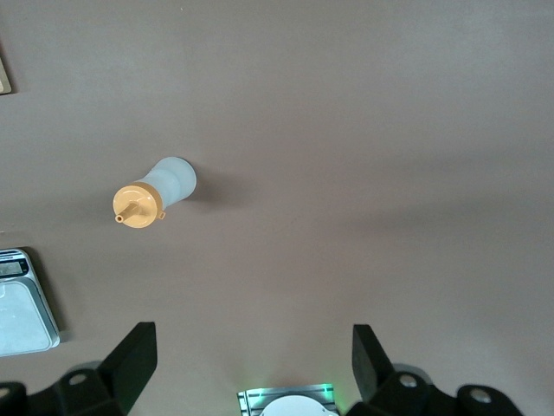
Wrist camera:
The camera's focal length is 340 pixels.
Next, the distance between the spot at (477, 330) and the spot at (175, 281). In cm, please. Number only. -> 57.4
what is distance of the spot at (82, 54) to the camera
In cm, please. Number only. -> 49.1
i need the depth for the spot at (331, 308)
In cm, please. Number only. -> 62.0
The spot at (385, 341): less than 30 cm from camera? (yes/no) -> no
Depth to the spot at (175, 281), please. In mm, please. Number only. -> 605
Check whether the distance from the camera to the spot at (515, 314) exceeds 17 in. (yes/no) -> yes
